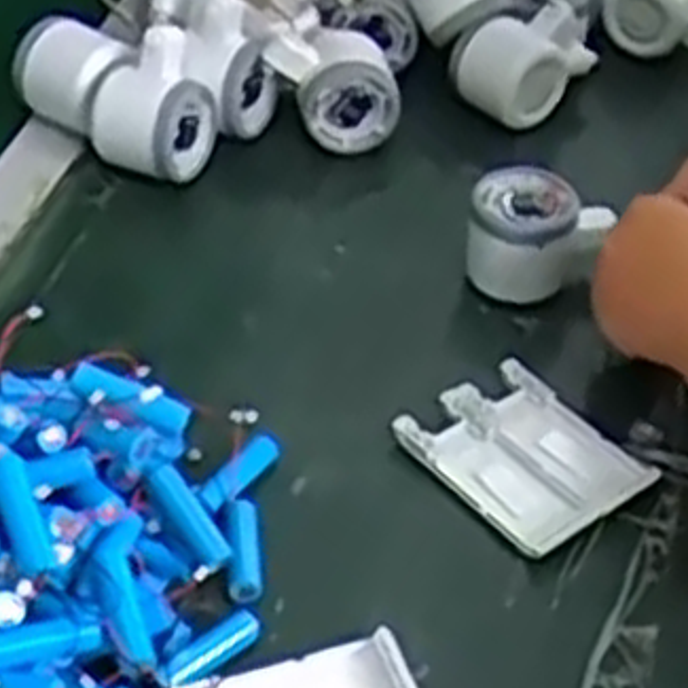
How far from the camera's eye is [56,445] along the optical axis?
610mm

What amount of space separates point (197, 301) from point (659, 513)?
0.879ft

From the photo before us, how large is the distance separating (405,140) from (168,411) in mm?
356

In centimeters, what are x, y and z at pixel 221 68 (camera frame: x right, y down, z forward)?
(-7.3, -16.7, 91.0)

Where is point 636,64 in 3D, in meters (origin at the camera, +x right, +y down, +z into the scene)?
(0.203, -0.193, 1.011)

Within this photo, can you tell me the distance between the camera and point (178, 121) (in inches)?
33.84

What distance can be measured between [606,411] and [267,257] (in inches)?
8.13

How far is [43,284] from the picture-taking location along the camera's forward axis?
81.6 cm

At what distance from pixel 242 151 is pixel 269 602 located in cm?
36.6

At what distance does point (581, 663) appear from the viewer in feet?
2.00

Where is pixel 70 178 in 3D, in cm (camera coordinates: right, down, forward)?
(-16.1, -9.7, 89.4)

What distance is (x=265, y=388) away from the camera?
2.426 ft

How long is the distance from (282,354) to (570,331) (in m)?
0.16

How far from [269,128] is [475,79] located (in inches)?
5.21

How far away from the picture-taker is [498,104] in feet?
3.03

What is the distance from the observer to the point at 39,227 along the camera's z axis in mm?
862

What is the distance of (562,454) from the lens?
706 mm

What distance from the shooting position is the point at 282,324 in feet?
2.54
